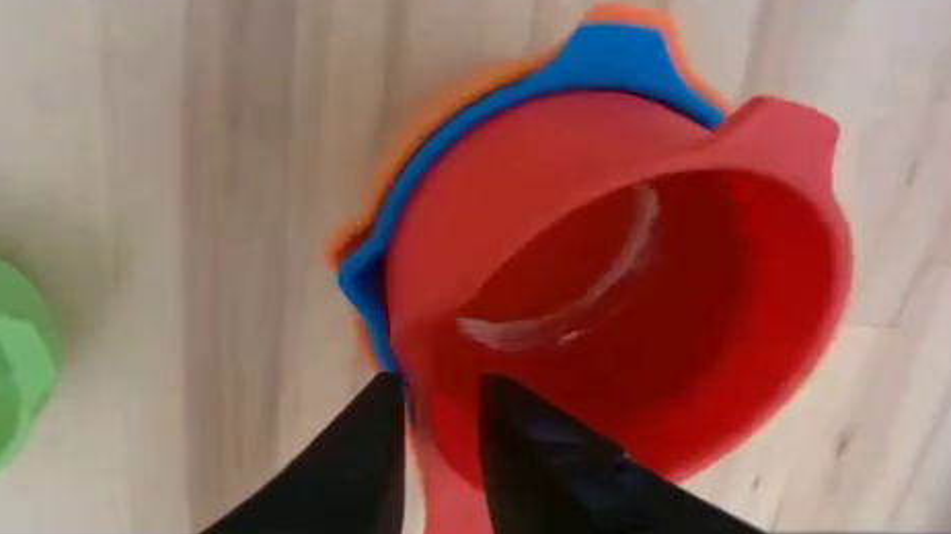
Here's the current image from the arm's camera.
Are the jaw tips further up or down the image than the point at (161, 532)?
up
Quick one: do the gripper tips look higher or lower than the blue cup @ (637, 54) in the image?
lower
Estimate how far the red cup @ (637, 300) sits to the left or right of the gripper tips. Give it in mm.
46 millimeters right
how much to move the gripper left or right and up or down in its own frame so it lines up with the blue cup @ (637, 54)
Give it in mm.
31 millimeters right; 53 millimeters up
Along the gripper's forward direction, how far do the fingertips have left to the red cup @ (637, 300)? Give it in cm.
4.4 centimeters
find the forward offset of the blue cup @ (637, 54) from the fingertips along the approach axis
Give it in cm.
2.1 centimeters
